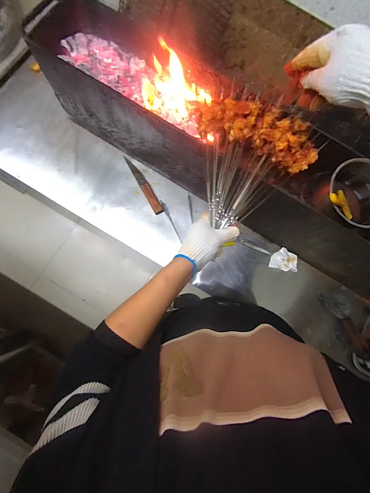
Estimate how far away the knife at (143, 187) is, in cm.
71.7
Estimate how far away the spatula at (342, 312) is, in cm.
67.2
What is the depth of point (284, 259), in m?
0.697
